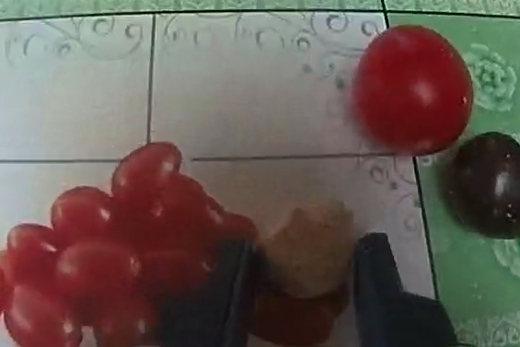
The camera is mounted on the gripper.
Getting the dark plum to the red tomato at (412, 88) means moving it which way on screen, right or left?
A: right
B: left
B
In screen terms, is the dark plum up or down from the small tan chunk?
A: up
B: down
A
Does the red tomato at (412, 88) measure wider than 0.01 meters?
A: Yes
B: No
A
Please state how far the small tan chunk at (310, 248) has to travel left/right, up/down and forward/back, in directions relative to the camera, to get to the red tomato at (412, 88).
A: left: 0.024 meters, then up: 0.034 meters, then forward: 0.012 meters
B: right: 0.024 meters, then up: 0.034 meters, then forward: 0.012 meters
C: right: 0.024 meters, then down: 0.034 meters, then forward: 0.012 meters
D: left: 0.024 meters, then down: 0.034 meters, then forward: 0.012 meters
B
